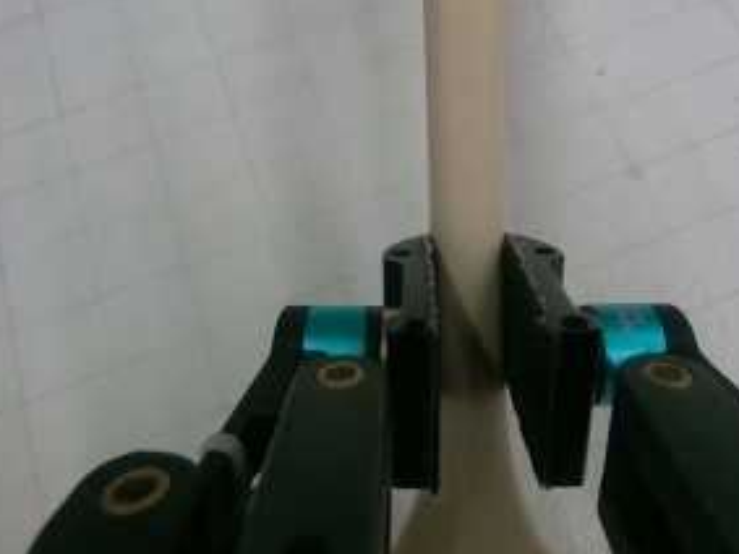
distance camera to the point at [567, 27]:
0.16 m.
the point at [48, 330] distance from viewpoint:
0.15 m.
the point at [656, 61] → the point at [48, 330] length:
0.18 m.
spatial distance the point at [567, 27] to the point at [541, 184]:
0.05 m.
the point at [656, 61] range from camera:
0.15 m.
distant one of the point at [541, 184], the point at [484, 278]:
The point at [541, 184].
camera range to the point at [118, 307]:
0.15 m.
